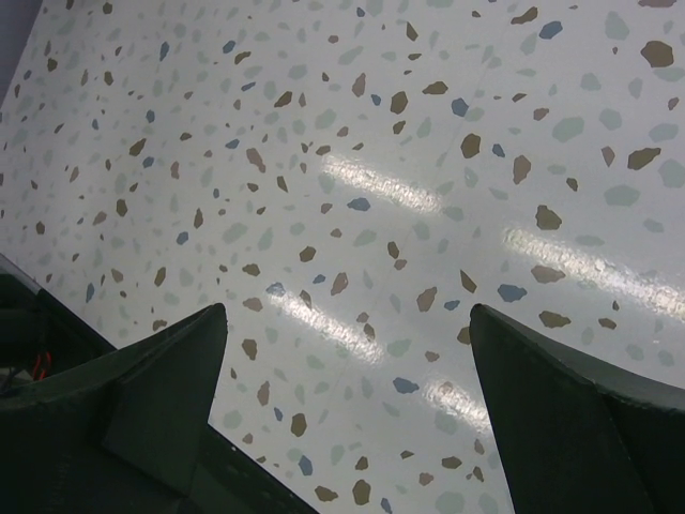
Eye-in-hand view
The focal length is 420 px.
- How far is the surface at <164, 456> away from the surface at <234, 16>, in millimetres?
- 437 mm
- the surface at <60, 384> further from lens than the surface at <164, 456>
- no
- Work out how much farther the surface at <252, 218> lies from the camera than the surface at <412, 324> does. (in millimetres)
- 66 mm
- Is the surface at <391, 153> or the surface at <498, 330> the nearer one?
- the surface at <498, 330>
- Give an estimate of the distance between the surface at <391, 153> and the surface at <60, 384>. (in millimetres)
- 295 mm
